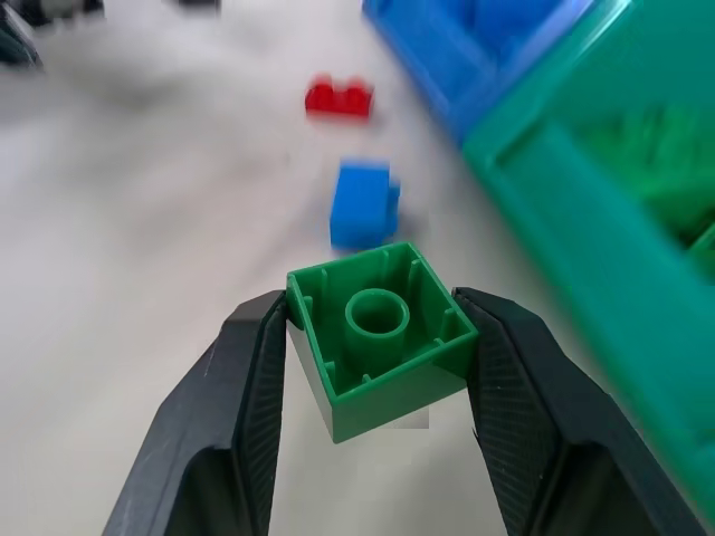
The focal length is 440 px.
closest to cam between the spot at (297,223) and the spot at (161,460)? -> The spot at (161,460) is the nearer one.
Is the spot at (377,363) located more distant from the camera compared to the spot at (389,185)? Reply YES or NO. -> NO.
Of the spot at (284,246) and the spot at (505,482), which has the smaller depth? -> Should be the spot at (505,482).
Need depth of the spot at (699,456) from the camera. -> Maybe 8.2 cm.
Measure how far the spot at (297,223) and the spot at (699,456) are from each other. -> Roughly 14.1 cm in a straight line.
